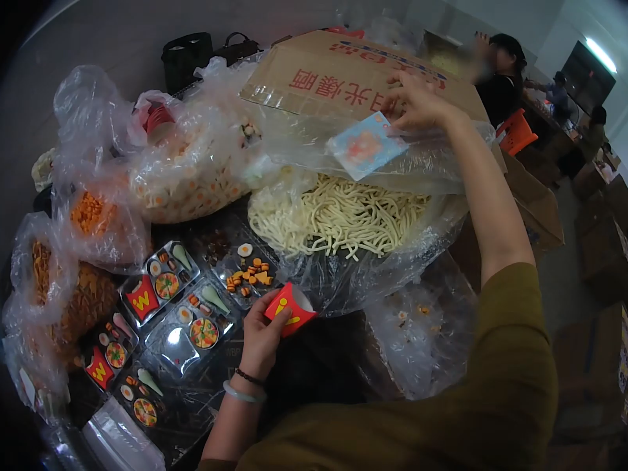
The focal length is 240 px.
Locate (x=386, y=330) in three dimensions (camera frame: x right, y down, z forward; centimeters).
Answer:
(20.5, 27.4, 63.4)

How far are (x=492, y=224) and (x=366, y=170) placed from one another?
0.21 metres

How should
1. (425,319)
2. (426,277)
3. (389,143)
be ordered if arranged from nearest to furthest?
(389,143)
(425,319)
(426,277)

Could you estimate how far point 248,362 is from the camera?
12.21 inches

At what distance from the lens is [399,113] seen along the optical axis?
370 millimetres

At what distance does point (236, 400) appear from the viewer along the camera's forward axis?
0.910 feet

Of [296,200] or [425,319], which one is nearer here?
[296,200]

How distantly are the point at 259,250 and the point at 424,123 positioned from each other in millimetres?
393

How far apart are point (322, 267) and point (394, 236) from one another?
0.18 meters

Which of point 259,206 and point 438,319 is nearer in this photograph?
point 259,206

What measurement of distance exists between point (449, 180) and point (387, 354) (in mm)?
469

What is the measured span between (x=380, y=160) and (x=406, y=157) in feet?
0.14

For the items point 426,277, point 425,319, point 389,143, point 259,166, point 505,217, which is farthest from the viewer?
point 426,277

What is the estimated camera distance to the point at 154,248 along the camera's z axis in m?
0.47

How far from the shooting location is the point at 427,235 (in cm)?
46.0

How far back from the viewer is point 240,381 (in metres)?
0.29

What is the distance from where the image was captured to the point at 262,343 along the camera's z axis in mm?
321

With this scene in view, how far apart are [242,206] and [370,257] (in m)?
0.31

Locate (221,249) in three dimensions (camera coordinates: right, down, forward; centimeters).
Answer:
(-19.5, 2.9, 48.2)

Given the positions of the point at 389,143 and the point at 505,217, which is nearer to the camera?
the point at 505,217

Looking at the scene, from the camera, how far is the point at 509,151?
0.82m

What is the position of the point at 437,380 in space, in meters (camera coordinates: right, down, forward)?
(0.355, 0.433, 0.549)

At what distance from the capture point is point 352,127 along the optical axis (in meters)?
0.38
